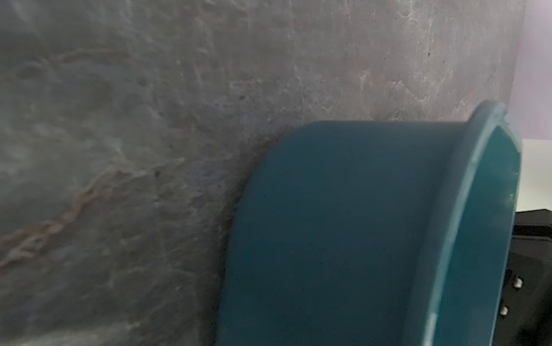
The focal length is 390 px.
> Tell me which of the point at [449, 37] and the point at [269, 18] is more distant from the lens.
the point at [449, 37]
> Tell me which of the point at [17, 165] and the point at [165, 33] is more distant from the lens.
the point at [165, 33]
> Quick one: depth of the point at [131, 81]?
~0.093 m
